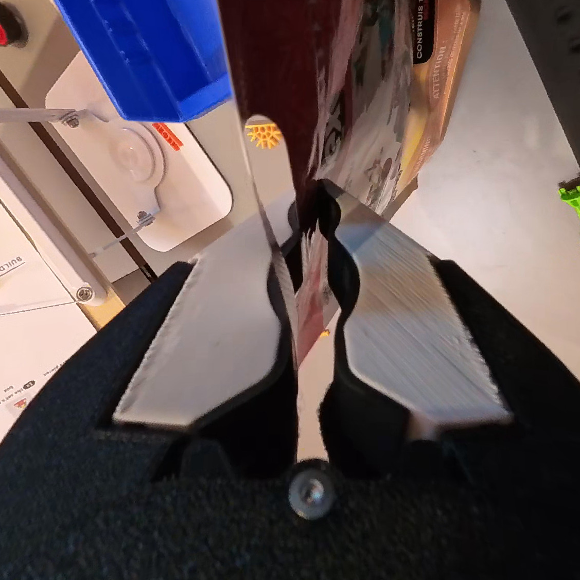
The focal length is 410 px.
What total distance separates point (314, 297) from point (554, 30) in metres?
0.255

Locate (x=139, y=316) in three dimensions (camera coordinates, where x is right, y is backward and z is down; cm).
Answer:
(-2.9, -8.6, 0.4)

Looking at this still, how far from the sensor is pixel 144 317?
0.086 m

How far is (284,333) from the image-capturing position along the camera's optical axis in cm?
8.0

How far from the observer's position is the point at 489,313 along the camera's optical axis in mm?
81

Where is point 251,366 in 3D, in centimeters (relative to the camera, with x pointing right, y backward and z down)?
(-0.6, -7.5, 1.2)

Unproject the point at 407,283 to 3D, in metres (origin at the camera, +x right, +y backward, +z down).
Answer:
(0.026, -0.088, -0.002)

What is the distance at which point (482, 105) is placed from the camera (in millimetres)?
294

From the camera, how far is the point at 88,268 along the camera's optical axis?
354 mm

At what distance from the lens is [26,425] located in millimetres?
69

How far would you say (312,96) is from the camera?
9.8 centimetres

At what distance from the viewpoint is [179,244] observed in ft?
1.724

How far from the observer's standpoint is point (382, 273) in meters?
0.091
